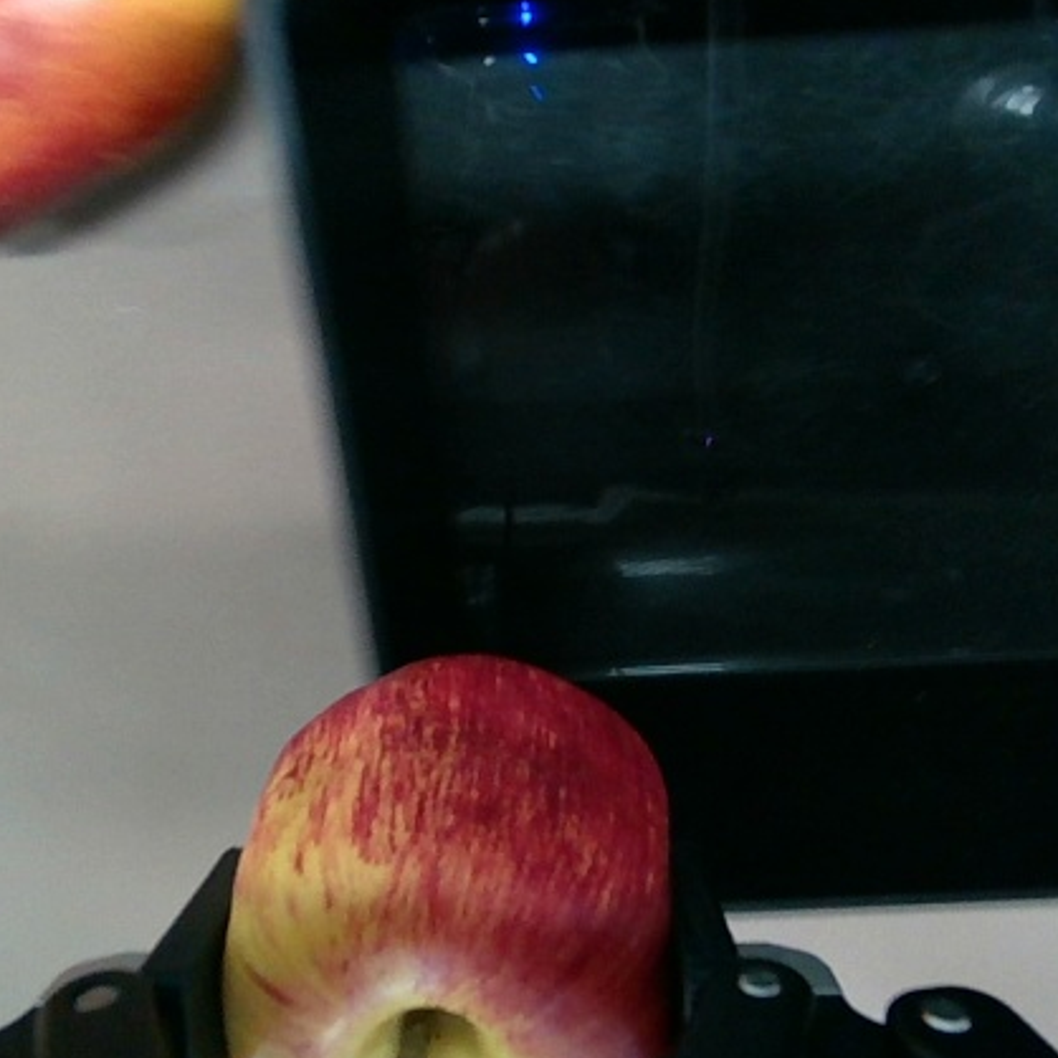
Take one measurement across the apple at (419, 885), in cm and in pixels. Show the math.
Actual size: about 5.7 cm
Opposite edges: (236, 885), (669, 885)
Size in pixels = 669 - 236 = 433 px
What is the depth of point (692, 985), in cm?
12.1
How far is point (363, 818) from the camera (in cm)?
12.6
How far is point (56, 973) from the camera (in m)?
0.439
